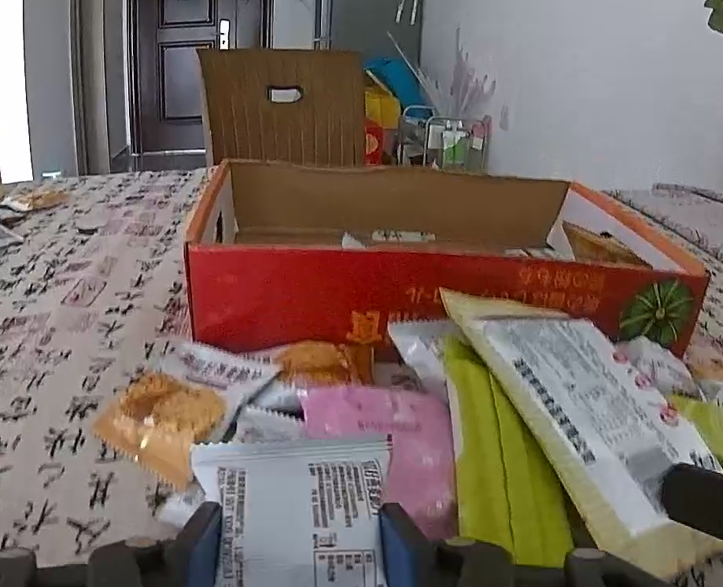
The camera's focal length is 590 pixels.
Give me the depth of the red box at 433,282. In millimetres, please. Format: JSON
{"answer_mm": 316}
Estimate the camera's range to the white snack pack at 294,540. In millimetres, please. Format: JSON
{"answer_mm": 130}
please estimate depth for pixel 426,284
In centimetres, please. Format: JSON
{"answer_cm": 31.7}
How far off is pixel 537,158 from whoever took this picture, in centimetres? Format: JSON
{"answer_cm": 184.5}
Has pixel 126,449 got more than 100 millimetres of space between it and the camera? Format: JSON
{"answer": true}
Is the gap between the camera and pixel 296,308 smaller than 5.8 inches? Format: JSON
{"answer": false}
